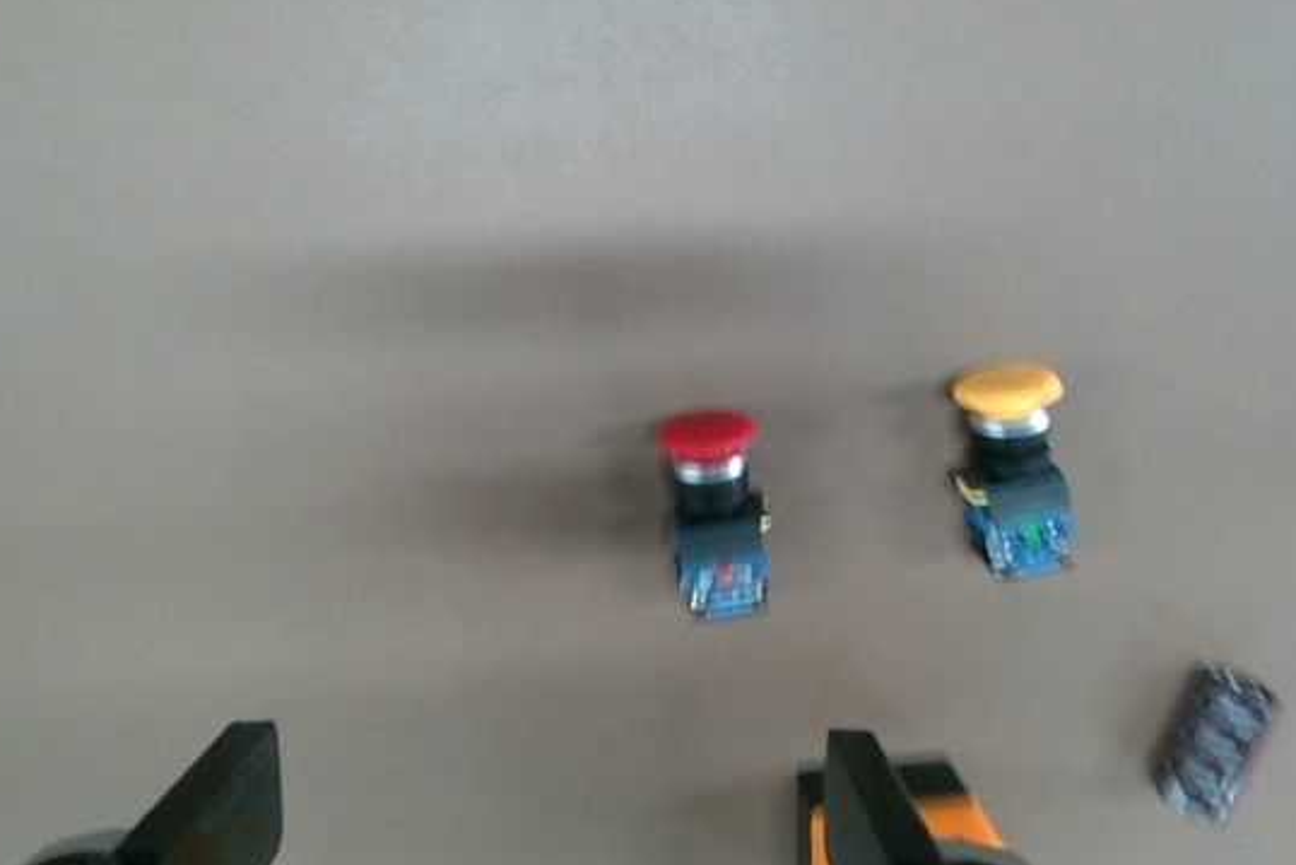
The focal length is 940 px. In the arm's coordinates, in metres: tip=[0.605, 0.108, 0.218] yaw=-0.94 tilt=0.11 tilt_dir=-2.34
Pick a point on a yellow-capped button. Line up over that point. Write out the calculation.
Yellow-capped button: pixel (1010, 466)
Where the gripper would land: (579, 440)
Gap right in the picture ~ 0.168 m
Gap up in the picture ~ -0.007 m
Picture right, in the arm's axes = (cos(yaw), sin(yaw)) = (cos(-0.94), sin(-0.94)) = (0.590, -0.808)
Picture up, in the arm's axes = (-sin(yaw), cos(yaw)) = (0.808, 0.590)
Move = gap right * picture right + gap up * picture up = 0.168 * (0.590, -0.808) + (-0.007) * (0.808, 0.590) = (0.093, -0.140) m
New position = tip + move = (0.605, 0.108) + (0.093, -0.140) = (0.698, -0.032) m
Distance to move = sqrt(0.093**2 + (-0.140)**2) = 0.168 m
Already lined up (within 0.02 m)? 0.168 >= 0.02, so no
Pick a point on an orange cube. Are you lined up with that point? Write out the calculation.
Orange cube: pixel (957, 818)
Where the gripper would land: (579, 440)
Gap right in the picture ~ 0.156 m
Gap up in the picture ~ -0.158 m
Picture right, in the arm's axes = (cos(yaw), sin(yaw)) = (cos(-0.94), sin(-0.94)) = (0.590, -0.808)
Picture up, in the arm's axes = (-sin(yaw), cos(yaw)) = (0.808, 0.590)
Move = gap right * picture right + gap up * picture up = 0.156 * (0.590, -0.808) + (-0.158) * (0.808, 0.590) = (-0.036, -0.219) m
New position = tip + move = (0.605, 0.108) + (-0.036, -0.219) = (0.569, -0.111) m
Distance to move = sqrt((-0.036)**2 + (-0.219)**2) = 0.222 m
Lined up (within 0.02 m)? 0.222 >= 0.02, so no
